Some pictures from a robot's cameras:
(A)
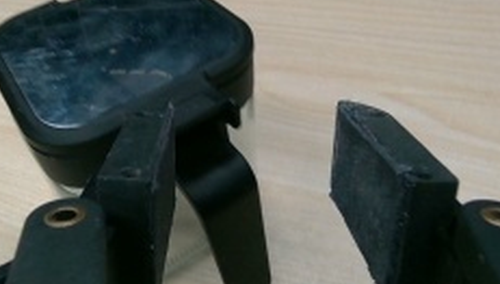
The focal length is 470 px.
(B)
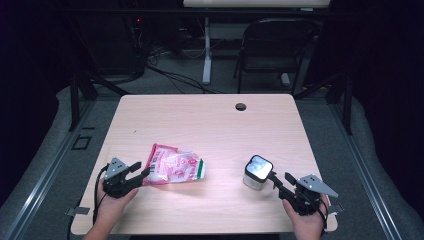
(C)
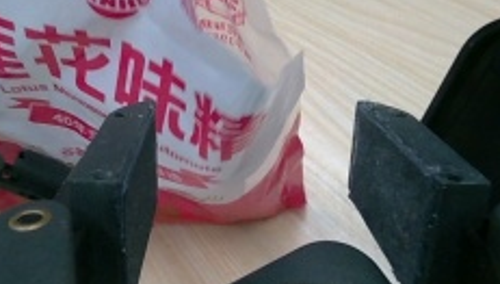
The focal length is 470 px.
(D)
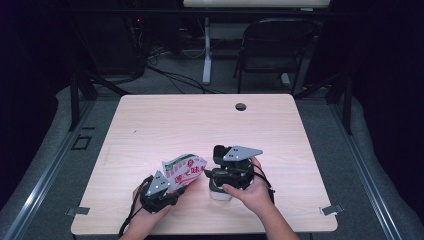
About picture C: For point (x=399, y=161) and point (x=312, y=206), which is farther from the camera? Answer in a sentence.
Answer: The more distant is point (x=312, y=206).
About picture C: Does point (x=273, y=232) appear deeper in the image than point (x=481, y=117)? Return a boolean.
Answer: True
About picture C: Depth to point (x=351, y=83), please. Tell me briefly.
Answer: Close to 312 millimetres.
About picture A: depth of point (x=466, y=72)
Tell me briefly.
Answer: Estimated at 258 millimetres.
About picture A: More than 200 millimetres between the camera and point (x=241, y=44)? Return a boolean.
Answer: False
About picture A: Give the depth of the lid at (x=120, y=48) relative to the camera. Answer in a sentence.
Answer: It's 141 millimetres away.
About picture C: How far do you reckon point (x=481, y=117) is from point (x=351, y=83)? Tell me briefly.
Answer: Just about 196 millimetres.
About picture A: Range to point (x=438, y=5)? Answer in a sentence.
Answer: The camera is 302 millimetres from point (x=438, y=5).
